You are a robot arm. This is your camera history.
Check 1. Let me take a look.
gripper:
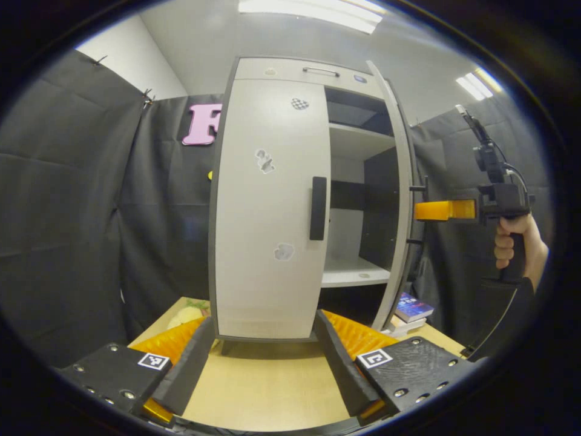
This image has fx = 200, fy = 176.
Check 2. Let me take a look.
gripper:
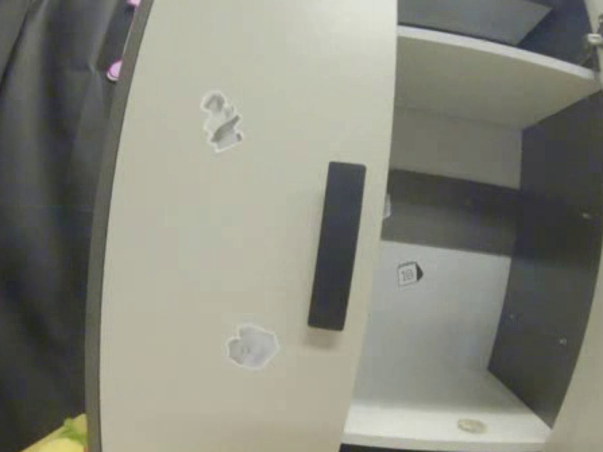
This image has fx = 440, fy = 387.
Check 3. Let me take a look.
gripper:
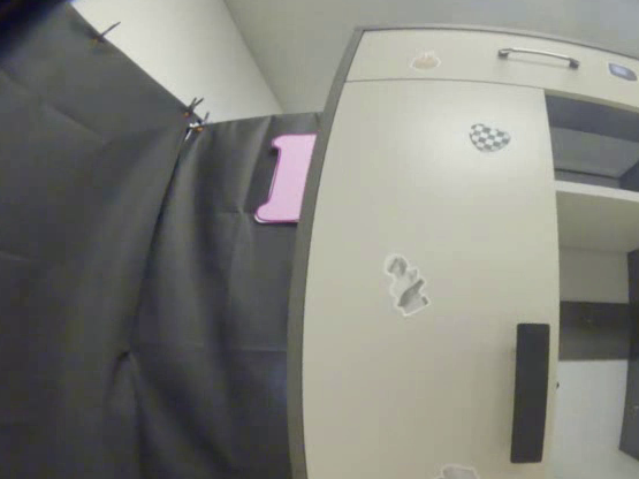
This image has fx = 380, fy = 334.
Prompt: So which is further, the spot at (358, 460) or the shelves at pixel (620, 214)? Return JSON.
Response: {"result": "shelves at pixel (620, 214)"}

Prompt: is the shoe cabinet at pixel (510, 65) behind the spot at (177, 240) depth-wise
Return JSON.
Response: {"result": false}

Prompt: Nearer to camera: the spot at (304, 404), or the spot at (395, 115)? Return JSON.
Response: {"result": "spot at (304, 404)"}

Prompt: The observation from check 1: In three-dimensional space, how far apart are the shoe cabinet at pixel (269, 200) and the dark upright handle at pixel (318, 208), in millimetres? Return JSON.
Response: {"result_mm": 108}

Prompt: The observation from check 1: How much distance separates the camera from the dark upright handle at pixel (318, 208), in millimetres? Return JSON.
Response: {"result_mm": 400}

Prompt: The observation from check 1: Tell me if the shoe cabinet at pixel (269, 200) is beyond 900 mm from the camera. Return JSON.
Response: {"result": false}

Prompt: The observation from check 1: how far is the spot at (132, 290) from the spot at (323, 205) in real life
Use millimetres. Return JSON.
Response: {"result_mm": 1126}

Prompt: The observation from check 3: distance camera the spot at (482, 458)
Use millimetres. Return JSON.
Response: {"result_mm": 264}

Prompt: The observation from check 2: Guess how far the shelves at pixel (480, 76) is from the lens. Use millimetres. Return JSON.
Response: {"result_mm": 470}

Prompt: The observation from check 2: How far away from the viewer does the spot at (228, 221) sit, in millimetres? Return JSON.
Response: {"result_mm": 379}

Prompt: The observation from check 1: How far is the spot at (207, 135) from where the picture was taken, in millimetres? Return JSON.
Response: {"result_mm": 903}

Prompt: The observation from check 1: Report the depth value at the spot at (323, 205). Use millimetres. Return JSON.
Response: {"result_mm": 400}

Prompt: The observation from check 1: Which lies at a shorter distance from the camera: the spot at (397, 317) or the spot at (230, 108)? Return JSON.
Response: {"result": "spot at (230, 108)"}

